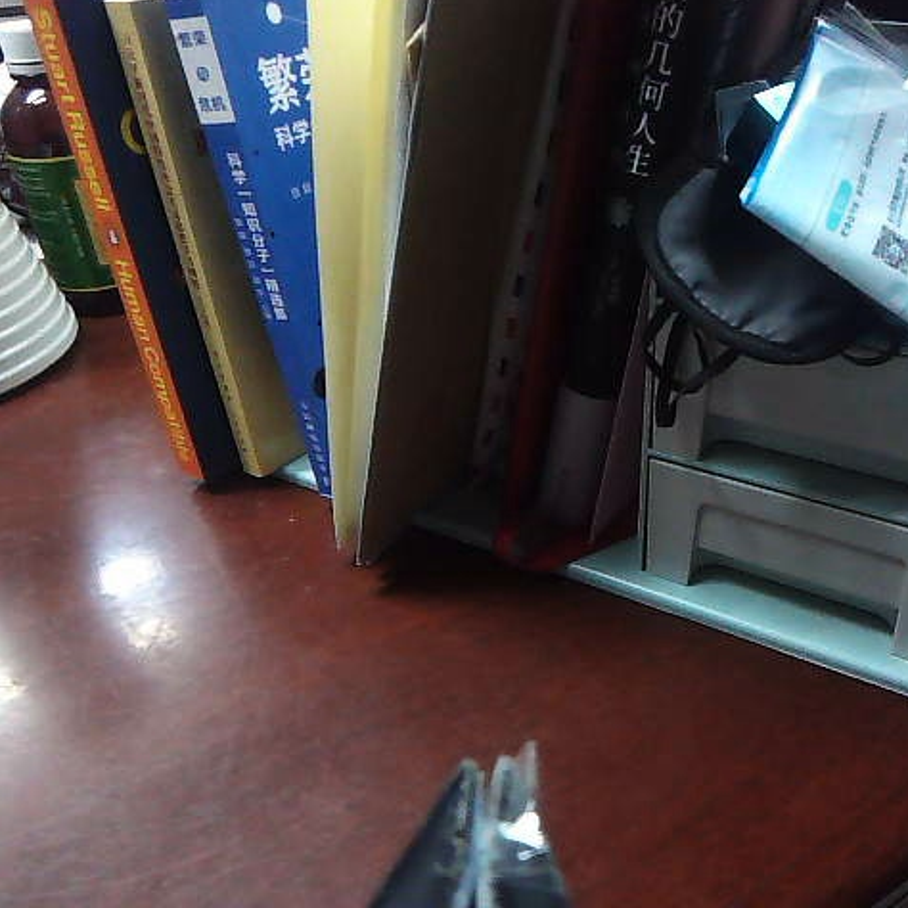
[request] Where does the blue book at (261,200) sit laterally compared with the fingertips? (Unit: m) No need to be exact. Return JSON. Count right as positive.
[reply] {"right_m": -0.11}
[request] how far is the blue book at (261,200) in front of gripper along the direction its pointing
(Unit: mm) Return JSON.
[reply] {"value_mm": 269}
